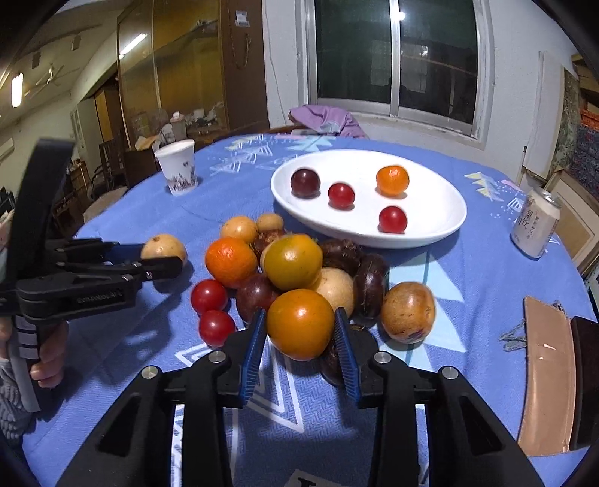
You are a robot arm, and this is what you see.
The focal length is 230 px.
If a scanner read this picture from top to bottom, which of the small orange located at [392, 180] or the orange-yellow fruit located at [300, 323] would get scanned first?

the small orange

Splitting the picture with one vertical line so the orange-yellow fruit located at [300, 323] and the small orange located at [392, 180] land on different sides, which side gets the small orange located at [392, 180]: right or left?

right

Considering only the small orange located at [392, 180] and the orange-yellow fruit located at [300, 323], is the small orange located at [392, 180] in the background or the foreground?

the background

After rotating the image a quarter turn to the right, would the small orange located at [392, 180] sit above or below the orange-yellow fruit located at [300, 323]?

below

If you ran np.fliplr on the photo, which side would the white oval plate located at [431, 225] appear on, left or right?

left

